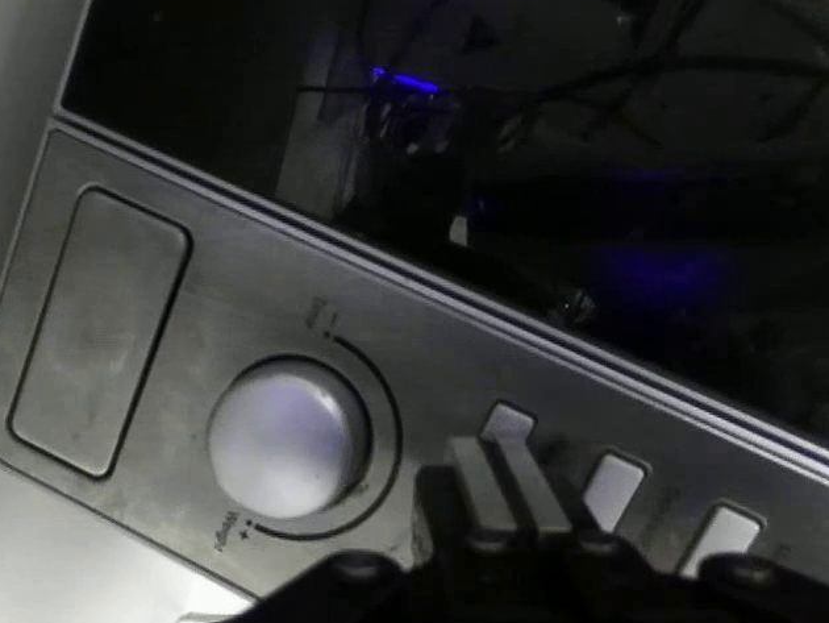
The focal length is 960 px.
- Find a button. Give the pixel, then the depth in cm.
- (x=508, y=420), 18.4 centimetres
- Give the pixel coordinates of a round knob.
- (x=288, y=439)
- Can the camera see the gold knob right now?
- No.
